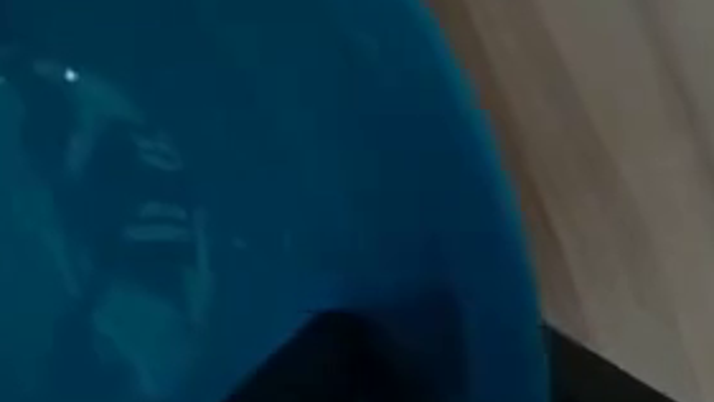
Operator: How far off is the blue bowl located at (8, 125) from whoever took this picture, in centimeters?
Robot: 12 centimeters from the camera.
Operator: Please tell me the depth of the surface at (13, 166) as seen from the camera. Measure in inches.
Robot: Its depth is about 5 inches.
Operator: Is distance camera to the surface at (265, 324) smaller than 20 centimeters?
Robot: Yes
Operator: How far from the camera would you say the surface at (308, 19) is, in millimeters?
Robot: About 89 millimeters from the camera.
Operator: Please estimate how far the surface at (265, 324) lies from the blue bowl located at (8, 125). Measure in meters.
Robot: 0.05 meters or so.
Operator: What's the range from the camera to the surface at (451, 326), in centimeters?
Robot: Close to 9 centimeters.
